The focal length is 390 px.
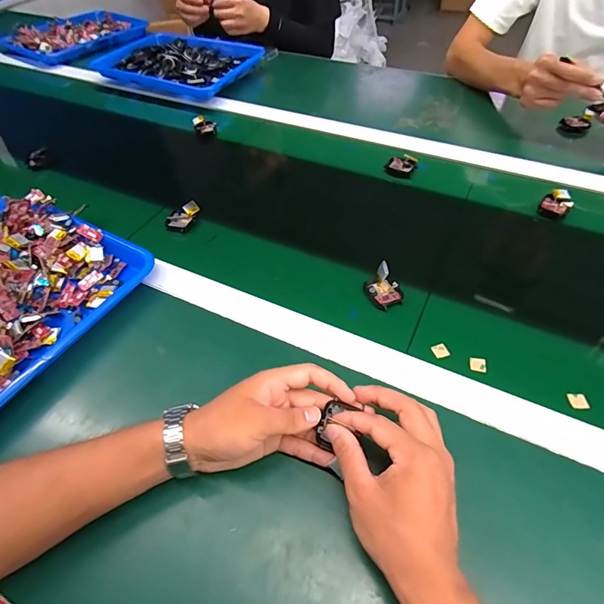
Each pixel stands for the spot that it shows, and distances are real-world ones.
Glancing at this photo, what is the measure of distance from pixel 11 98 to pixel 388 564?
1.42 metres

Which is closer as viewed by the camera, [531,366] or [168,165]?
[531,366]

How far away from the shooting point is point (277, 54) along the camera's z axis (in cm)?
93.4

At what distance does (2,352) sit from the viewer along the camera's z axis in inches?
15.65

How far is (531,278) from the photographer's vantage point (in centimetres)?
98.5

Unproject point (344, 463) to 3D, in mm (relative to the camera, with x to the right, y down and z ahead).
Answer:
(31, 120, 292)

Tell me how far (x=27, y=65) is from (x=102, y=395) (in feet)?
3.17

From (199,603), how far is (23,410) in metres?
0.26

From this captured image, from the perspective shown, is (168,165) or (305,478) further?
(168,165)

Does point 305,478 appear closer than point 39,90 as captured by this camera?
Yes

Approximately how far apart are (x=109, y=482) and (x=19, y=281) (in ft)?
1.01

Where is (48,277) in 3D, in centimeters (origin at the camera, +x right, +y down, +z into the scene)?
(-30.9, -2.9, 47.8)

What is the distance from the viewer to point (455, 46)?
2.619 ft

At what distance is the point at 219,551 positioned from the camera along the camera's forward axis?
0.32m

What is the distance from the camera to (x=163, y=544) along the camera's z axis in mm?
318

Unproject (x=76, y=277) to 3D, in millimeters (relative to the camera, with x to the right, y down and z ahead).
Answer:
(-277, -30, 481)

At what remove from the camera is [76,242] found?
1.639 ft

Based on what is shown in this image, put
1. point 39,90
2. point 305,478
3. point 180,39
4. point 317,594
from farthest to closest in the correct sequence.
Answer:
point 39,90
point 180,39
point 305,478
point 317,594

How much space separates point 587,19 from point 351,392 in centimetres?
86.5

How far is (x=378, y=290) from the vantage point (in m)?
0.47

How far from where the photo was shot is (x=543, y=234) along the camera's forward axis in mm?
940

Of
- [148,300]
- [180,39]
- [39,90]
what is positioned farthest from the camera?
[39,90]

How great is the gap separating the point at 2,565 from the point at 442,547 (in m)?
0.32
